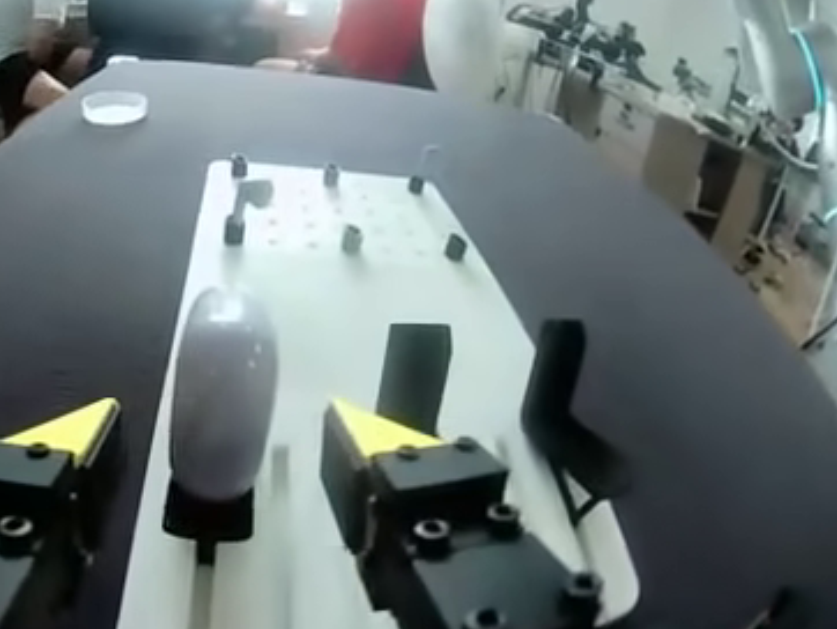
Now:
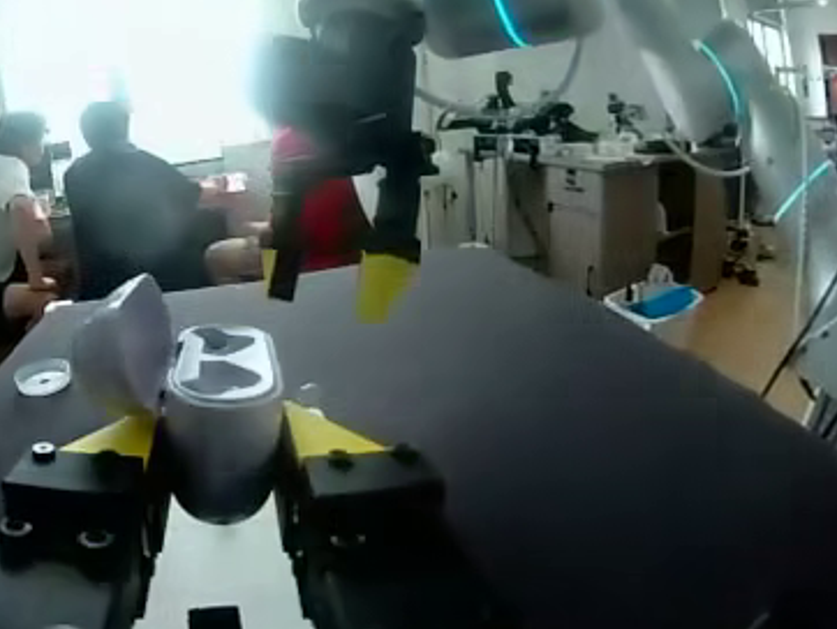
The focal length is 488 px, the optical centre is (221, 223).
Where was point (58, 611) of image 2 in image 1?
on the gripper
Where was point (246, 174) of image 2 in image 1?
[309, 4]
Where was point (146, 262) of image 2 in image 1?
[191, 56]
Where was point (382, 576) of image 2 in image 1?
on the gripper
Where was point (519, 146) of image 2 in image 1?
[583, 64]
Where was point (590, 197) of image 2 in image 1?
[639, 138]
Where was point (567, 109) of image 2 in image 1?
[639, 50]
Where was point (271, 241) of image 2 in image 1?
moved
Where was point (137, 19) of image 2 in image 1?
out of view
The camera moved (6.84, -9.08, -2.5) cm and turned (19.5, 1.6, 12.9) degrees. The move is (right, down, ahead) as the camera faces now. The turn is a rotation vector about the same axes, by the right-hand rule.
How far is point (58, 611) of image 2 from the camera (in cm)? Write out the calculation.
Match in image 1: it moves with the camera, so can't triangulate
Depth by eye ≈ 4.7 cm
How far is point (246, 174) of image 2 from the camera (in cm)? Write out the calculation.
Match in image 1: (309, 4)
Lens distortion: too large to triangulate
Depth by eye ≈ 232.9 cm
